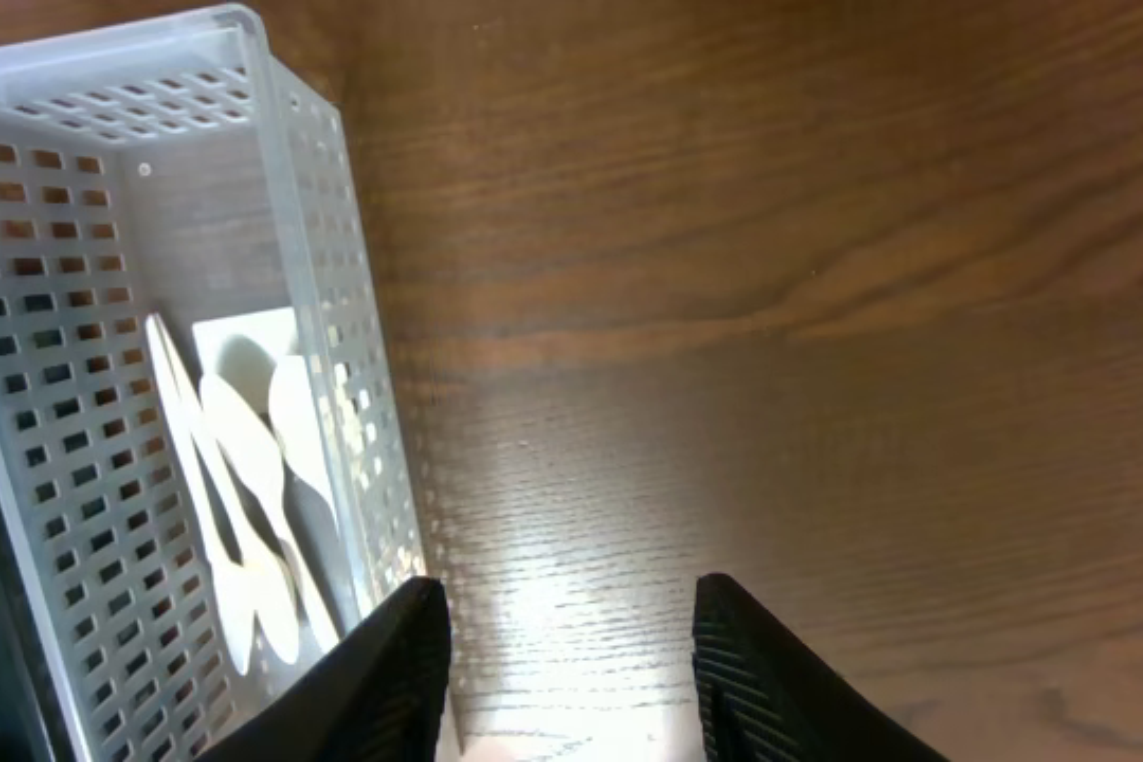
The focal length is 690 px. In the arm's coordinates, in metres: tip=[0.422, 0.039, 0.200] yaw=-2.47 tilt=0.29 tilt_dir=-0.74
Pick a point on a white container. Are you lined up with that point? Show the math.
White container: at (121, 151)
Going straight down, the gripper lands at: (584, 388)
Offset right in the picture ≈ -0.199 m
Offset up in the picture ≈ 0.102 m
Picture right, in the arm's axes = (cos(yaw), sin(yaw)) = (cos(-2.47), sin(-2.47)) = (-0.783, -0.622)
Picture up, in the arm's axes = (-sin(yaw), cos(yaw)) = (0.622, -0.783)
Move = offset right × picture right + offset up × picture up = -0.199 × (-0.783, -0.622) + 0.102 × (0.622, -0.783) = (0.219, 0.044) m
Goal = tip + move = (0.422, 0.039) + (0.219, 0.044) = (0.641, 0.083) m
Length of the move = √(0.219² + 0.044²) = 0.223 m
Lined up (within 0.02 m)? 0.223 ≥ 0.02, so no
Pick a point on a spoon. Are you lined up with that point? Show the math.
Spoon: at (238, 426)
Going straight down, the gripper lands at: (584, 388)
Offset right in the picture ≈ -0.152 m
Offset up in the picture ≈ -0.017 m
Picture right, in the arm's axes = (cos(yaw), sin(yaw)) = (cos(-2.47), sin(-2.47)) = (-0.783, -0.622)
Picture up, in the arm's axes = (-sin(yaw), cos(yaw)) = (0.622, -0.783)
Move = offset right × picture right + offset up × picture up = -0.152 × (-0.783, -0.622) + (-0.017) × (0.622, -0.783) = (0.108, 0.108) m
Goal = tip + move = (0.422, 0.039) + (0.108, 0.108) = (0.530, 0.147) m
Length of the move = √(0.108² + 0.108²) = 0.153 m
Lined up (within 0.02 m)? 0.153 ≥ 0.02, so no
